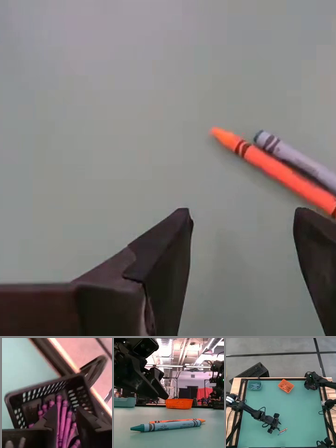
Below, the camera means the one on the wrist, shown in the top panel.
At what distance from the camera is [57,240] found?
7.00 inches

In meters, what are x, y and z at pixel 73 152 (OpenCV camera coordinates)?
(-0.061, -0.010, 0.212)

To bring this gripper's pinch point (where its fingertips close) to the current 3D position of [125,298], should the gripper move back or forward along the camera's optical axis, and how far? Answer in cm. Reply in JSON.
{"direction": "back", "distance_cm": 5.6}

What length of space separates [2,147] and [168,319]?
0.631ft

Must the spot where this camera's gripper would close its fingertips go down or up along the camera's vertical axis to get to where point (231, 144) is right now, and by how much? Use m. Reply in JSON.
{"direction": "up", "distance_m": 0.035}

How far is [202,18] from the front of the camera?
255 mm

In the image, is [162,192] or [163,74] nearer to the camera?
[162,192]

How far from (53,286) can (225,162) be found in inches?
6.15

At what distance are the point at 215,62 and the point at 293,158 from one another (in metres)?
0.10

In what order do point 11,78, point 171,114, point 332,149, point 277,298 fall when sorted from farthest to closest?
point 11,78 → point 171,114 → point 332,149 → point 277,298

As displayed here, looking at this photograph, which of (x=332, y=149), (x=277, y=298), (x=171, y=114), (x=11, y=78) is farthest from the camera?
(x=11, y=78)

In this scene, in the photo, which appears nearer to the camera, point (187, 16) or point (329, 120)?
point (329, 120)

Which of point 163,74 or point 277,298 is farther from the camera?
point 163,74

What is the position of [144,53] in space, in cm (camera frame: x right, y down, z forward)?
(-1.8, -9.1, 24.7)

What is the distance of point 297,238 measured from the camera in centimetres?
9.6

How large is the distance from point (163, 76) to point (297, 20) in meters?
0.12

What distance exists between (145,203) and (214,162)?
4.8 cm

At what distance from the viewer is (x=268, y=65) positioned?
8.43 inches

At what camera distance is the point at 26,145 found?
0.728ft

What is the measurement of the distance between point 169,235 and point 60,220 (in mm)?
120

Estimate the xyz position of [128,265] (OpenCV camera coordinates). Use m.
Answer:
(-0.008, 0.021, 0.067)

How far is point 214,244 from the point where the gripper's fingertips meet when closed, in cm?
5.8

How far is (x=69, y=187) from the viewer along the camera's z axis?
197 mm

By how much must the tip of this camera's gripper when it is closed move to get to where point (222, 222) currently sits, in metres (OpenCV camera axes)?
(0.004, 0.010, 0.060)

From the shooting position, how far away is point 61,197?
19.4 cm

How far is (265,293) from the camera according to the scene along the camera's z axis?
0.464 feet

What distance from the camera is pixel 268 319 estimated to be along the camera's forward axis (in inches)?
5.29
